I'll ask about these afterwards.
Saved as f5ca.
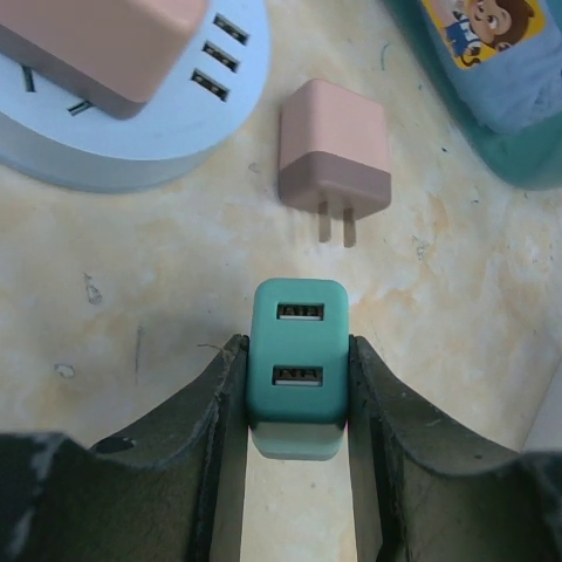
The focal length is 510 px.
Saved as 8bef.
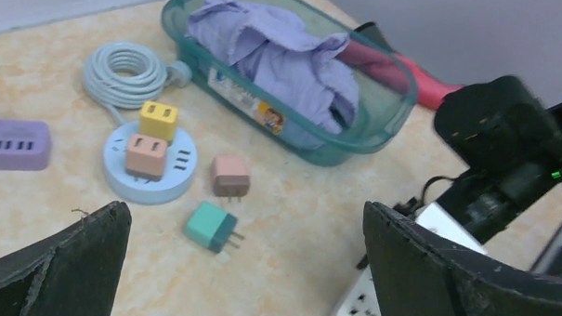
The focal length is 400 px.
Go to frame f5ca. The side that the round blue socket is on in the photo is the left.
